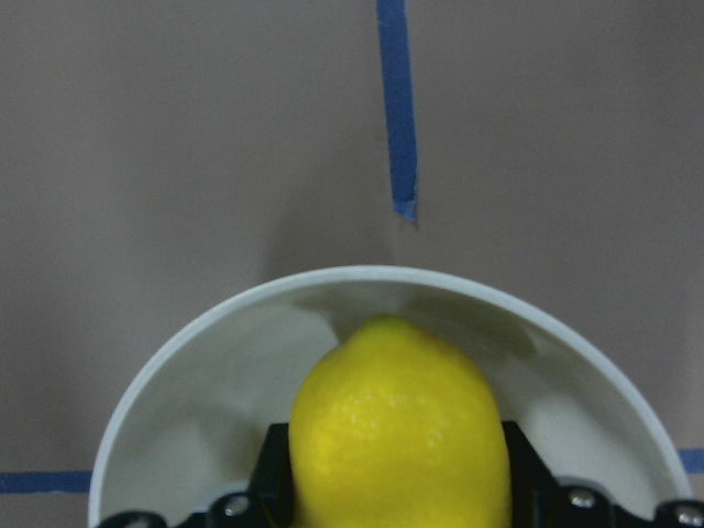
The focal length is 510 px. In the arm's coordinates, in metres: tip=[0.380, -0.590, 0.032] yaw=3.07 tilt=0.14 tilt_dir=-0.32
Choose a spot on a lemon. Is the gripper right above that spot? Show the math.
Lemon: pixel (397, 442)
Spot straight below the gripper: (391, 448)
Gap right in the picture ~ 0.004 m
Gap up in the picture ~ 0.017 m
Picture right, in the arm's axes = (cos(yaw), sin(yaw)) = (cos(3.07), sin(3.07)) = (-0.997, 0.072)
Picture up, in the arm's axes = (-sin(yaw), cos(yaw)) = (-0.072, -0.997)
Move = gap right * picture right + gap up * picture up = 0.004 * (-0.997, 0.072) + 0.017 * (-0.072, -0.997) = (-0.005, -0.017) m
New position = tip + move = (0.380, -0.590) + (-0.005, -0.017) = (0.375, -0.607) m
Length of the move = sqrt((-0.005)**2 + (-0.017)**2) = 0.018 m
Lined up (within 0.02 m)? 0.018 < 0.02, so yes
